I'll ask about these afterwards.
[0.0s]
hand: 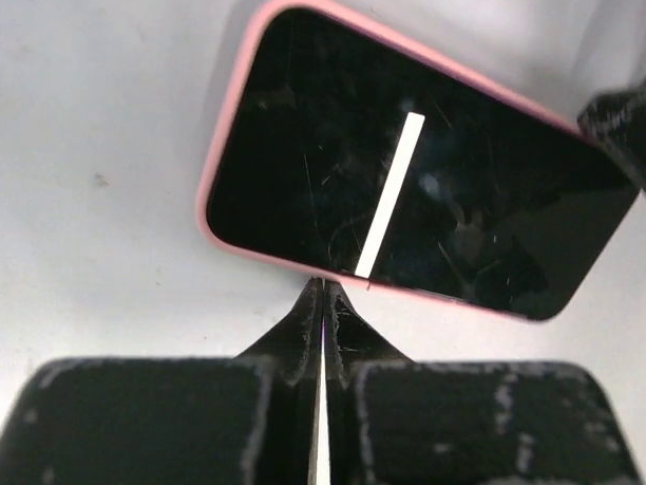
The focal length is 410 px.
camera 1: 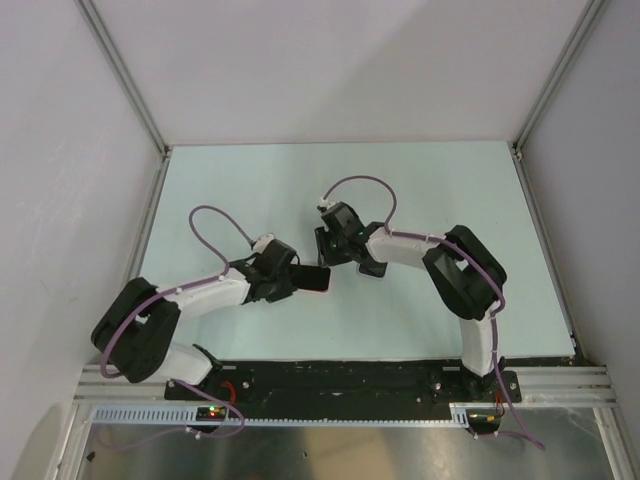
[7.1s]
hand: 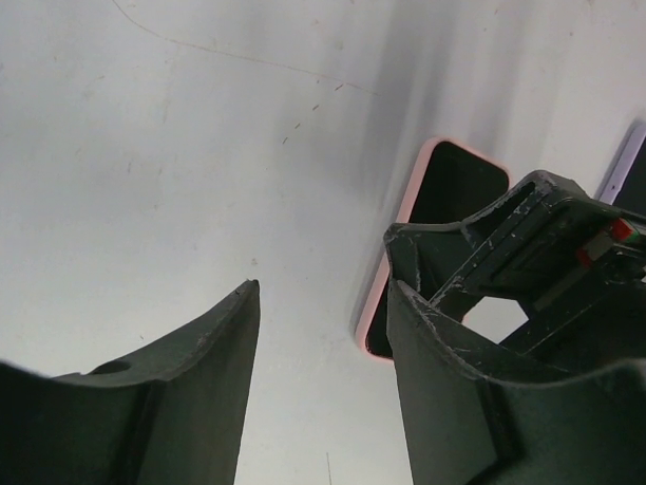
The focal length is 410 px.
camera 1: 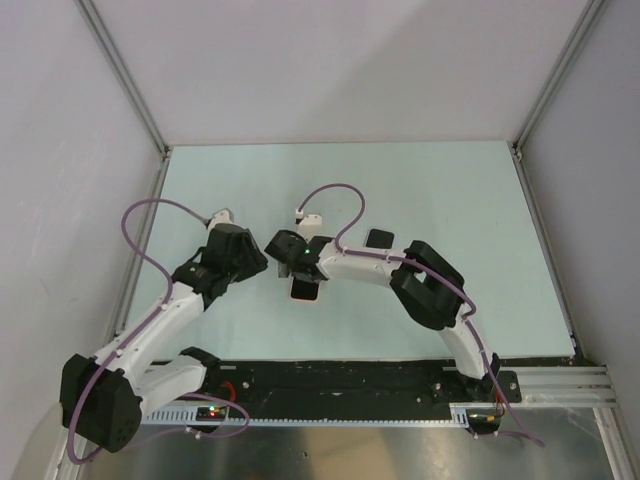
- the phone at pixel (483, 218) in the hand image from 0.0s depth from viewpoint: 15.2 cm.
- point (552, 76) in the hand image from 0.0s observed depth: 14.3 cm.
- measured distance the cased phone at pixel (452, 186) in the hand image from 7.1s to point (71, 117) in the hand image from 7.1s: 22.4 cm.
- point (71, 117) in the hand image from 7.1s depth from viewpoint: 19.9 cm.
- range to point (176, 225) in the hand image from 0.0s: 13.0 cm.
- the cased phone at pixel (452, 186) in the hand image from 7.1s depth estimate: 27.6 cm.
